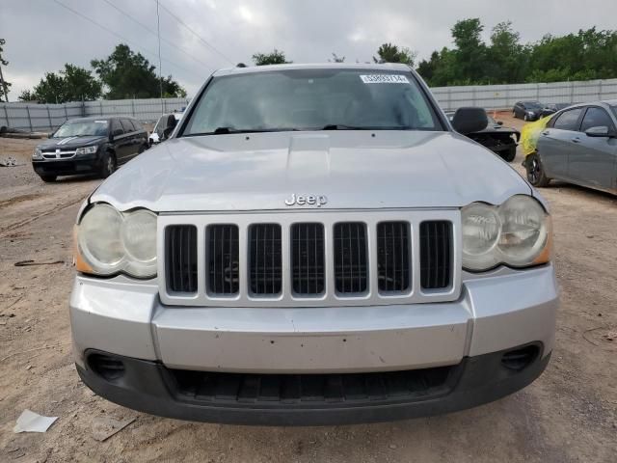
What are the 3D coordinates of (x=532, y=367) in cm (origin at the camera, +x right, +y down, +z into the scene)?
(87, 53, 191)

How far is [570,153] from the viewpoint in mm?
8055

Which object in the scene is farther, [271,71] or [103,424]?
[271,71]

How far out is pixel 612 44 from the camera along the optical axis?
70.4m

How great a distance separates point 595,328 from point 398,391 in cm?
221

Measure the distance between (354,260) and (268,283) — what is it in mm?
323

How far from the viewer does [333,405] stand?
68.0 inches

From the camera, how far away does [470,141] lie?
2746mm

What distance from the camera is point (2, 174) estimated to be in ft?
49.1

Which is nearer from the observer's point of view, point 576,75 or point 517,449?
point 517,449

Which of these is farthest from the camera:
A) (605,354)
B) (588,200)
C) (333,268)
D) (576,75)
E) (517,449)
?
(576,75)

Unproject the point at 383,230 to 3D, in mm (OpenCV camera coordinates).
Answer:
(271, -5, 1774)

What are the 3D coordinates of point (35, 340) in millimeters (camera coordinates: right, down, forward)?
(-1867, 741, 3342)

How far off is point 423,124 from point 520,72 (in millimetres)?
83474

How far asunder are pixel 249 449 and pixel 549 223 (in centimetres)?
160

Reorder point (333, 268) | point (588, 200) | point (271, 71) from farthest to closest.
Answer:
point (588, 200) → point (271, 71) → point (333, 268)

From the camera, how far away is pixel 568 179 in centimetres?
834

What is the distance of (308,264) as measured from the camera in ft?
5.81

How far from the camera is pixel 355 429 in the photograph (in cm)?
227

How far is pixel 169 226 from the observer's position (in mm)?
1799

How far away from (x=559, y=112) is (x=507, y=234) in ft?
26.7

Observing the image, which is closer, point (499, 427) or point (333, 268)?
point (333, 268)

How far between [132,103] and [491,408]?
136ft
